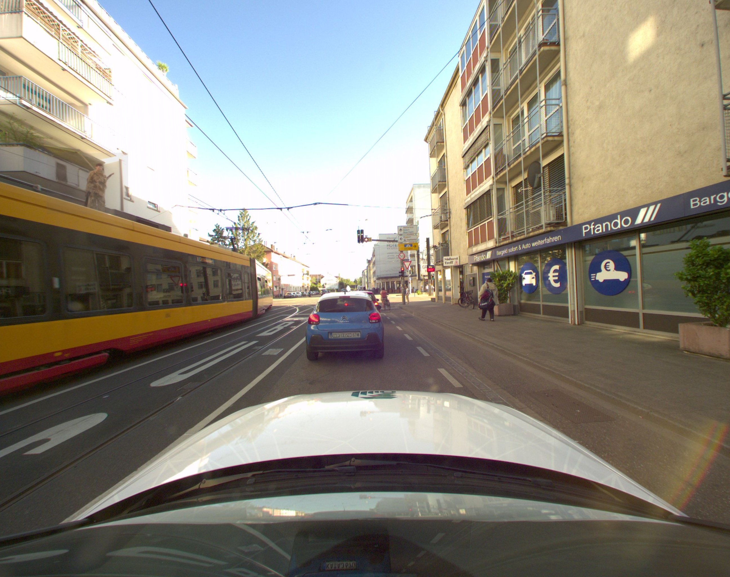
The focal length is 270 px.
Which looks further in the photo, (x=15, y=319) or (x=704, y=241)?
(x=704, y=241)

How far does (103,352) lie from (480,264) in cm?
1483

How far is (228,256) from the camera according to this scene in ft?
36.4

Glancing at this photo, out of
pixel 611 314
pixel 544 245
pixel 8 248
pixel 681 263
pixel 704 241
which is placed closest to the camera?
pixel 681 263

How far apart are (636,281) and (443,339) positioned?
4.70 metres

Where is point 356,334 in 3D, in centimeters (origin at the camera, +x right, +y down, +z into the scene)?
(-28, 96, 560)

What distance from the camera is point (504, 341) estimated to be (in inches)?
269

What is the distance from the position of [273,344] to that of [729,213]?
32.8ft

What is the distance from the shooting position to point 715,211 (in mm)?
4931

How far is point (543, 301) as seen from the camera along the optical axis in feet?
32.4

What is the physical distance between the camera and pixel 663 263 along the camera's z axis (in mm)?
5943

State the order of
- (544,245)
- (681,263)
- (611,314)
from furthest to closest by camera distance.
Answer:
(544,245) > (611,314) > (681,263)

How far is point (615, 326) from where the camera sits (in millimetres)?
7071

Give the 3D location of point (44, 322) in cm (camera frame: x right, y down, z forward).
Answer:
(-526, 57, 442)

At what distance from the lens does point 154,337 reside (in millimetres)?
6836

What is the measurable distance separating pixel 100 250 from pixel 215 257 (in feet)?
15.0

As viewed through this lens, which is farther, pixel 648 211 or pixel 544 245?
pixel 544 245

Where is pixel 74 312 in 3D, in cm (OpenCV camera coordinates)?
(-533, 45, 492)

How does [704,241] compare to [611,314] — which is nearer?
[704,241]

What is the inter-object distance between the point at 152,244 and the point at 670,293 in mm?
11941

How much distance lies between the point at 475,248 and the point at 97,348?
546 inches

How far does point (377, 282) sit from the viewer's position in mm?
74217

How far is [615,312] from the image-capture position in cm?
707
